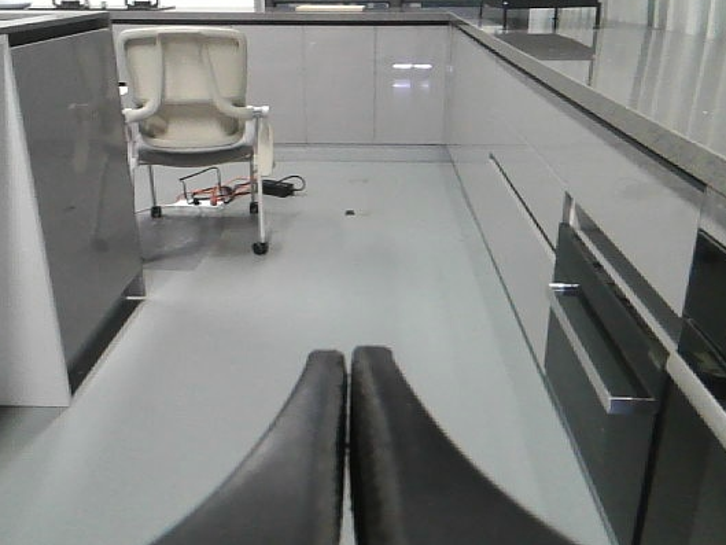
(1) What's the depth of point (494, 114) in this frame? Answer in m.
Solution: ~2.28 meters
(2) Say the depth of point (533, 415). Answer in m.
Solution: ~1.70 meters
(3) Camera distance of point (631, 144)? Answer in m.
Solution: ~1.06 meters
